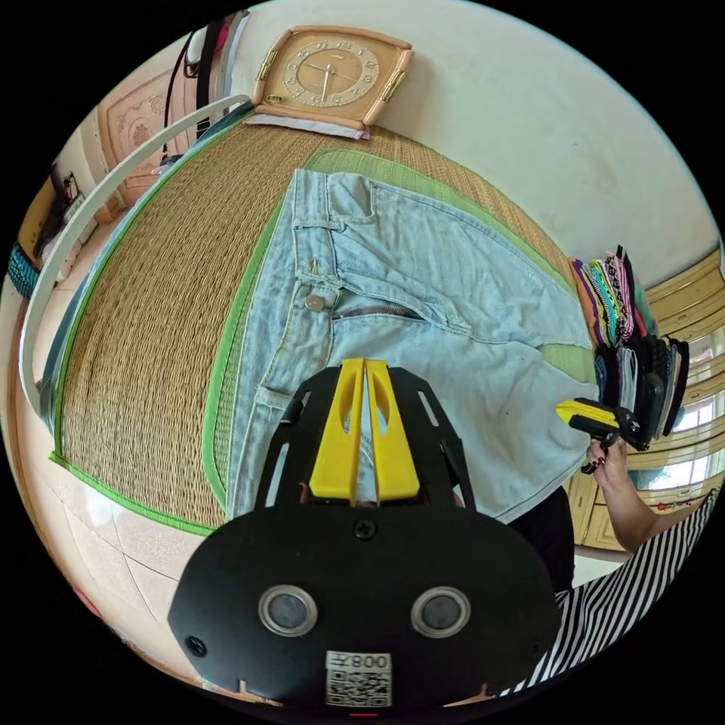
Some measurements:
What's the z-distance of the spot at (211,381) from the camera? around 18.4cm
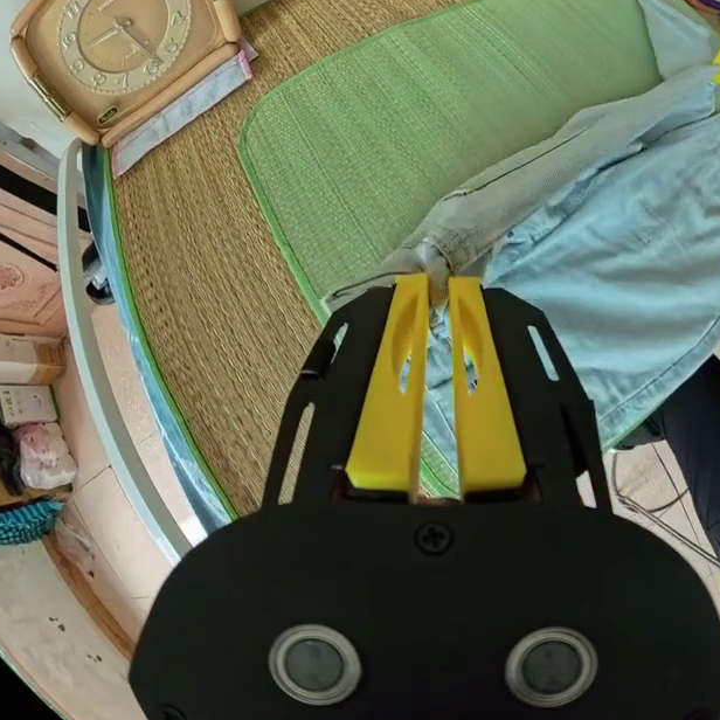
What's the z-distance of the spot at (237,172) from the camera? around 43.0cm
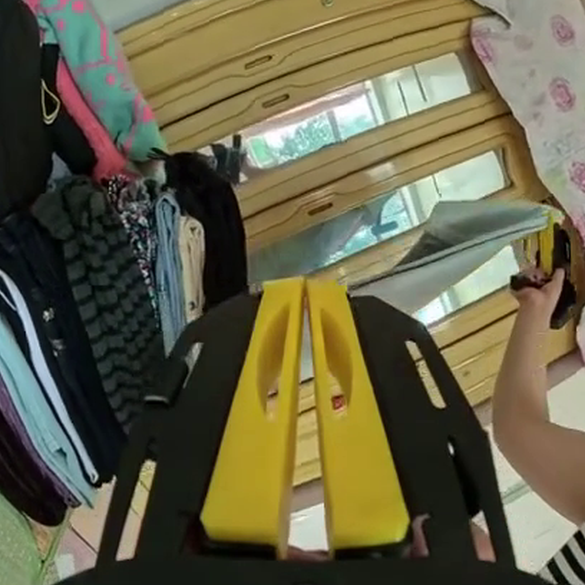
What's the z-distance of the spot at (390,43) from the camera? around 126.1cm
